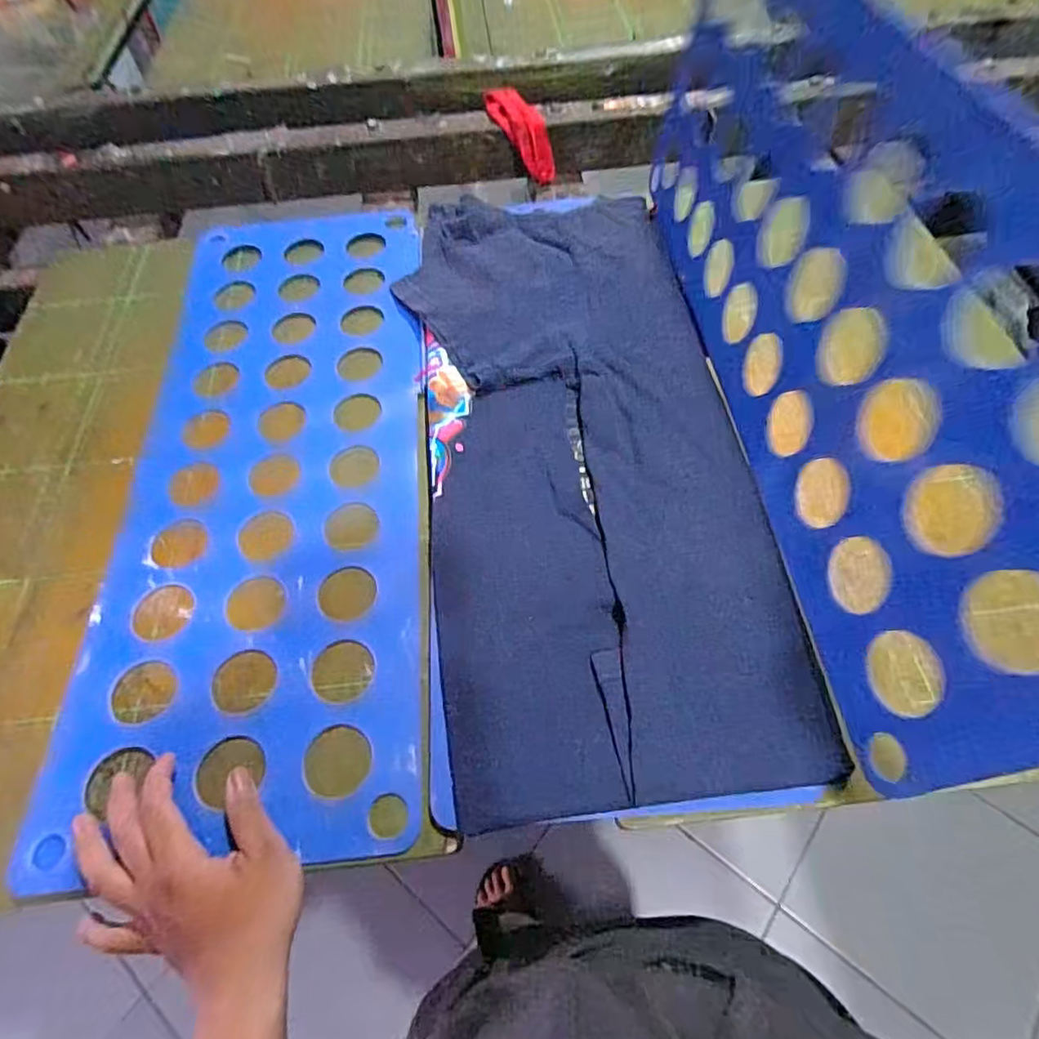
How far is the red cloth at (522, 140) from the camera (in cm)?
64.5
